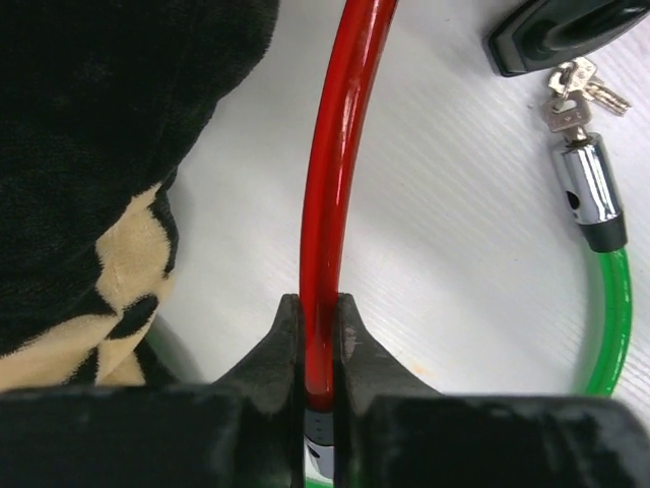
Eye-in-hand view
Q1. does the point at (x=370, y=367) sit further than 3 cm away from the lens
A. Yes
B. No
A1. A

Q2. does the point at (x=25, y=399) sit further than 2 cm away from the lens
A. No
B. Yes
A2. B

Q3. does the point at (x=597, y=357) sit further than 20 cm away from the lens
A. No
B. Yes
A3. B

